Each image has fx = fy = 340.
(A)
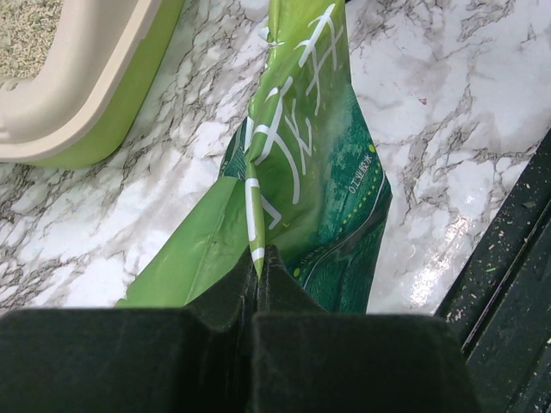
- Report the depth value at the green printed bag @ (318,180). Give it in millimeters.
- 157 mm
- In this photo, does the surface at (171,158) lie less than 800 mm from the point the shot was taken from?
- yes
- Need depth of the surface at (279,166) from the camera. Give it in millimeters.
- 126 mm
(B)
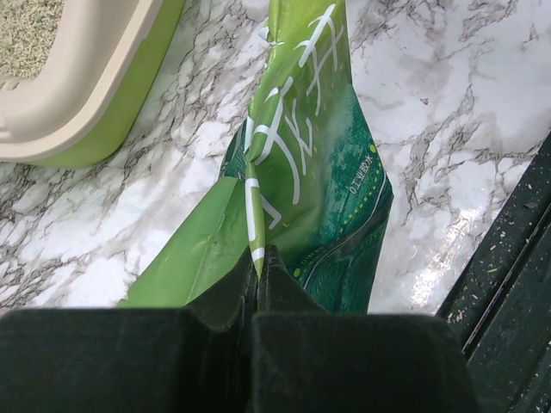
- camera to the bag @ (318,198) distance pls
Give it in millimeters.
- 163 mm
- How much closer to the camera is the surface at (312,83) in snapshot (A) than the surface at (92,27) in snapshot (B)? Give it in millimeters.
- 104 mm
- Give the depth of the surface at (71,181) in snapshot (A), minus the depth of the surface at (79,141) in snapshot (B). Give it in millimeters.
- 62 mm
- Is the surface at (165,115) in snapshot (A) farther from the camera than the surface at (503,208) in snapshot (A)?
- yes
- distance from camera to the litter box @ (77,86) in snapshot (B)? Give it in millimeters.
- 253 mm
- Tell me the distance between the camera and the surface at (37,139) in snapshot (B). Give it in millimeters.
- 252 mm
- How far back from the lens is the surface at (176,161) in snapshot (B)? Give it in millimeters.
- 331 mm
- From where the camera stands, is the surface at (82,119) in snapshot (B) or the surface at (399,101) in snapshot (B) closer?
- the surface at (82,119) in snapshot (B)
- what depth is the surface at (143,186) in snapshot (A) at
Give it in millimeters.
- 327 mm
